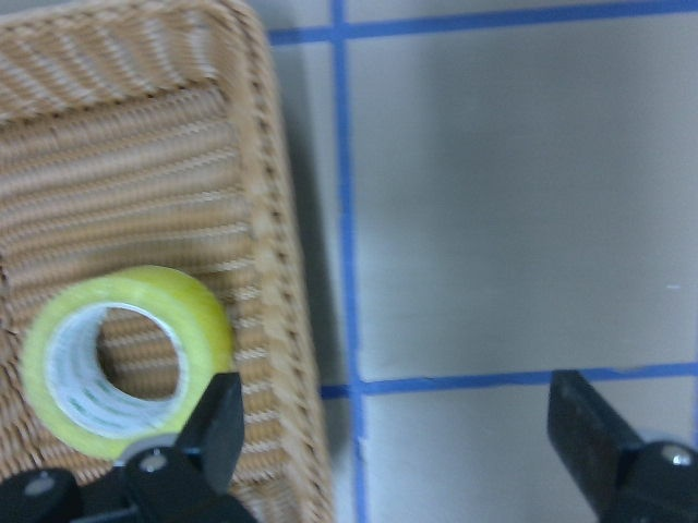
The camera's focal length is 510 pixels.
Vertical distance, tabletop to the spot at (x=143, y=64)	3.6 cm.
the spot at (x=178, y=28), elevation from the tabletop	6.0 cm.
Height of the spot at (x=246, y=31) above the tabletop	6.9 cm.
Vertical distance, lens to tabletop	34.0 cm.
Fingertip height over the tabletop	18.8 cm.
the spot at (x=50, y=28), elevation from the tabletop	7.8 cm.
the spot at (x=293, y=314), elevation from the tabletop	6.7 cm.
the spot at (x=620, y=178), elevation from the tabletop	0.0 cm.
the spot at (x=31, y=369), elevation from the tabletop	5.7 cm.
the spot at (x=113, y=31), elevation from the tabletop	6.7 cm.
